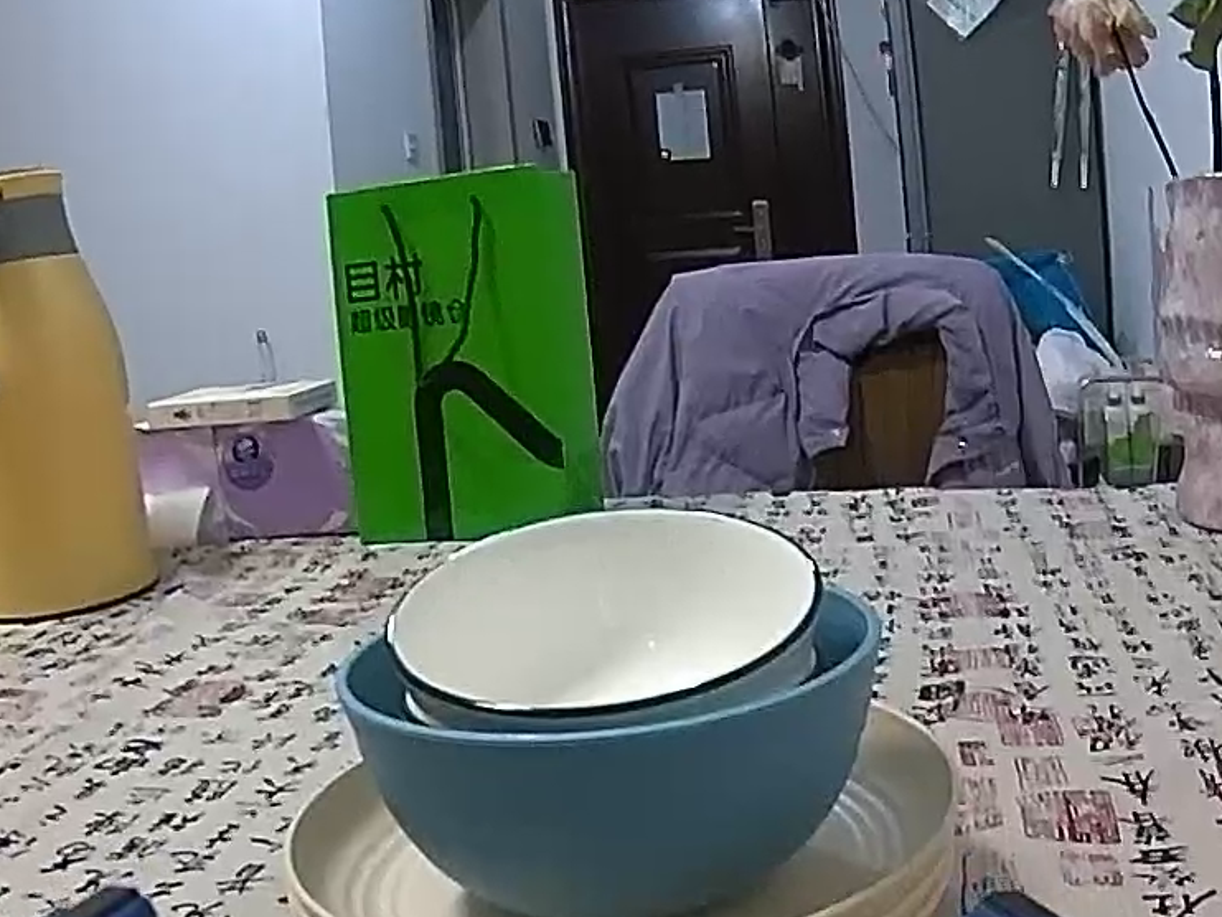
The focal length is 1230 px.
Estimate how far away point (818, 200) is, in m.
4.88
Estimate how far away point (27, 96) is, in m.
3.18
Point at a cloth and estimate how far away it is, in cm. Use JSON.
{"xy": [731, 393], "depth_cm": 152.7}
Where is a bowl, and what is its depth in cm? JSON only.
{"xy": [612, 823], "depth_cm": 28.2}
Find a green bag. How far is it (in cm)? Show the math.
Pixel: (457, 281)
Opposite edges: (341, 366), (590, 342)
Span in pixels = √((590 − 341)² + (366 − 342)²) = 250 px
True span ≈ 19.2 cm
Depth = focal length × true span / span in pixels = 1230 × 19.2 / 250 = 94.5 cm
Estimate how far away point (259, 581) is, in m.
0.86
